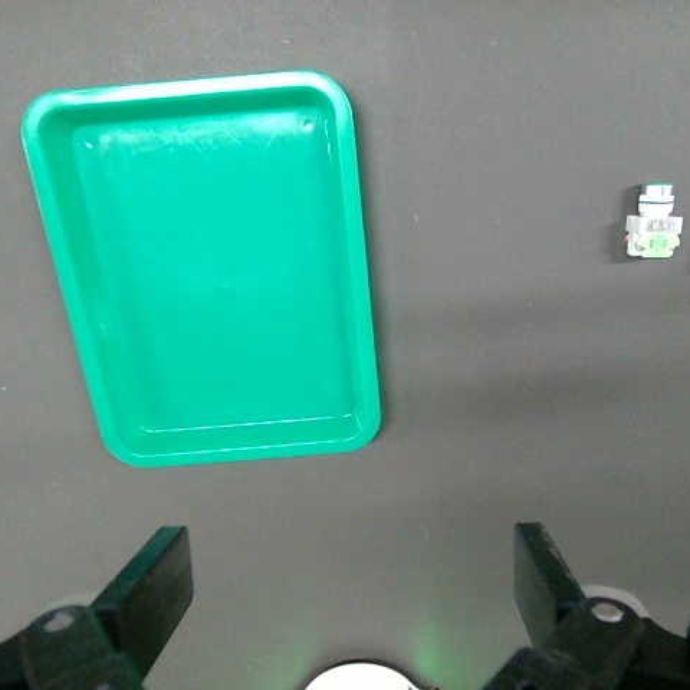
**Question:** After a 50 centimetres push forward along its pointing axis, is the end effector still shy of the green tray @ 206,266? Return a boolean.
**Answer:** false

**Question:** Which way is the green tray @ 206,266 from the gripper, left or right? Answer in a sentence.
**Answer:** To reach the green tray @ 206,266, the hand has to go left.

